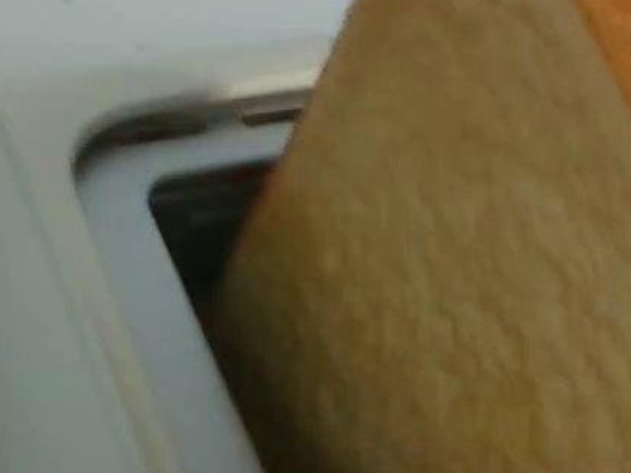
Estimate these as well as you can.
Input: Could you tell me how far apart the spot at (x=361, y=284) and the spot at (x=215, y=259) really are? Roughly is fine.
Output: 0.05 metres or so.
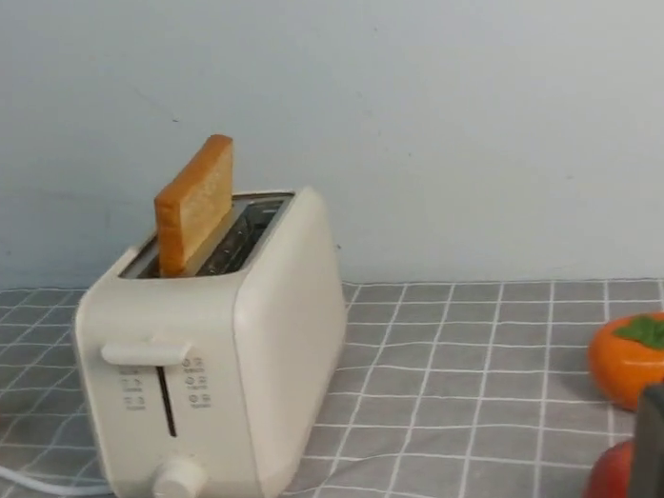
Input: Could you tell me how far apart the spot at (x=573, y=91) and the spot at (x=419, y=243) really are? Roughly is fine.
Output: 0.21 metres or so.
